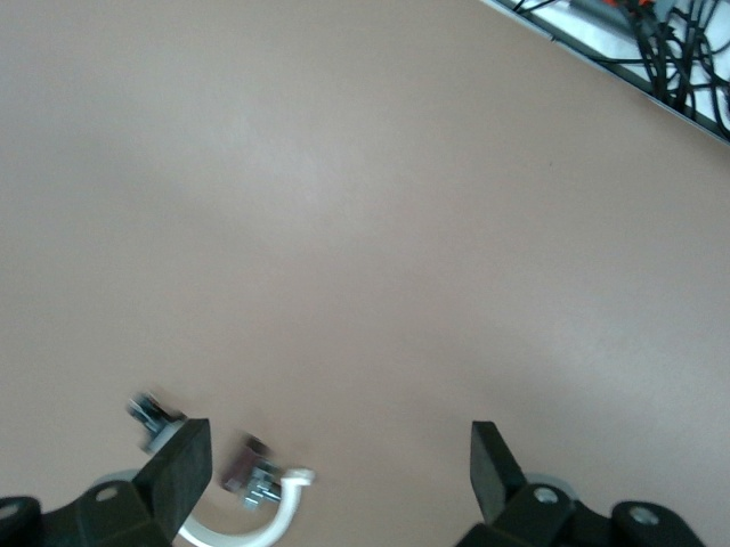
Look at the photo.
- the surface at (548,72) distance from lens (centimeters): 48.5
- the surface at (536,136) range from camera (centimeters): 49.1
- estimated depth of the surface at (64,56) (centimeters): 52.9
- viewer distance to the surface at (497,310) (centimeters): 50.6
- viewer distance to the surface at (122,326) (centimeters): 54.1
